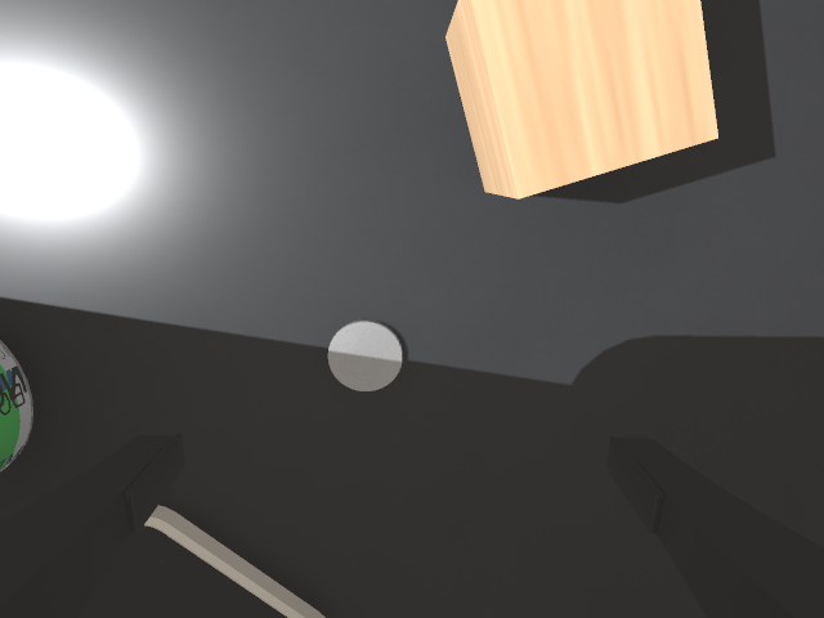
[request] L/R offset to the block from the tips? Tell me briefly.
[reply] Something like 0.032 meters right.
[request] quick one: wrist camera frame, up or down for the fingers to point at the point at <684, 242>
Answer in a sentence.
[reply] Shift up, then it points at the point at <684, 242>.
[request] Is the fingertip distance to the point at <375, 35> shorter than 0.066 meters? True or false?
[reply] false
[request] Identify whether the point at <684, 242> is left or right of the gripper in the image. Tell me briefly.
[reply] Right for the point at <684, 242>.
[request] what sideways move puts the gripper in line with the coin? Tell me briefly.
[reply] 0.009 meters left, roughly.
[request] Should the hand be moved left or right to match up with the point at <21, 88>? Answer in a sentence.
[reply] It's left for the point at <21, 88>.
